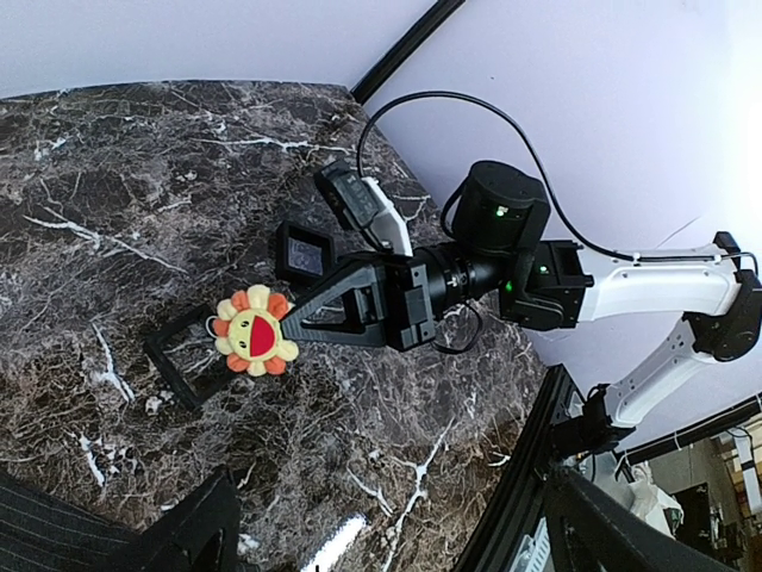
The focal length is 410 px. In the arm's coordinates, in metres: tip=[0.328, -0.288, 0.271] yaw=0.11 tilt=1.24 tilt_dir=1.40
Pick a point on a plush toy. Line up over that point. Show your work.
Plush toy: pixel (247, 327)
Going straight down, the gripper lands at: (175, 531)
Gap right in the image ≈ 0.001 m
Gap up in the image ≈ 0.140 m
Image right, in the arm's axes = (cos(yaw), sin(yaw)) = (cos(0.11), sin(0.11)) = (0.994, 0.110)
Image up, in the arm's axes = (-sin(yaw), cos(yaw)) = (-0.110, 0.994)
Move = gap right * image right + gap up * image up = 0.001 * (0.994, 0.110) + 0.140 * (-0.110, 0.994) = (-0.014, 0.139) m
Goal = tip + move = (0.328, -0.288) + (-0.014, 0.139) = (0.314, -0.149) m
Length of the move = sqrt((-0.014)^2 + 0.139^2) = 0.140 m
Lined up to begin with (within 0.02 m)? 0.140 >= 0.02, so no
